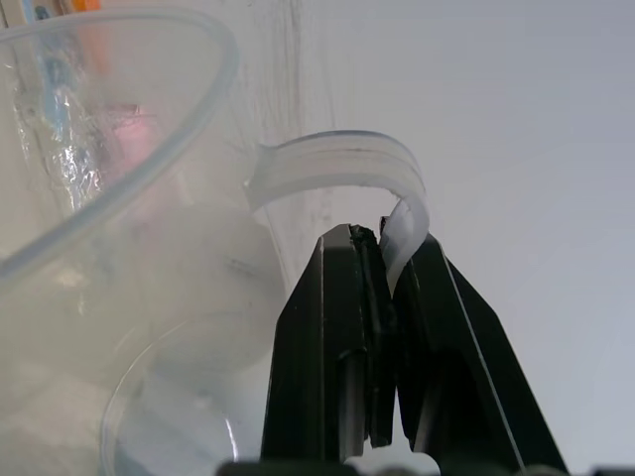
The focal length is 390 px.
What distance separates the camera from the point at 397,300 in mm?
68

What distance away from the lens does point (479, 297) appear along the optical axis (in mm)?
67

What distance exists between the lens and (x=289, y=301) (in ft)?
0.249

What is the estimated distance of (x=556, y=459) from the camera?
61mm

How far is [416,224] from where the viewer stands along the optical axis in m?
0.070

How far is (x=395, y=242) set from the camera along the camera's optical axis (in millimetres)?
69

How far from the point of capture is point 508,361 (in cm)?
6.1

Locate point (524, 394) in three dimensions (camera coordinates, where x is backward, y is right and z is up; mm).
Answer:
(-61, 33, -25)

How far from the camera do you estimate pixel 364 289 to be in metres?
0.068

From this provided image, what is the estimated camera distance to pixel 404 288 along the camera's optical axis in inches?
2.65
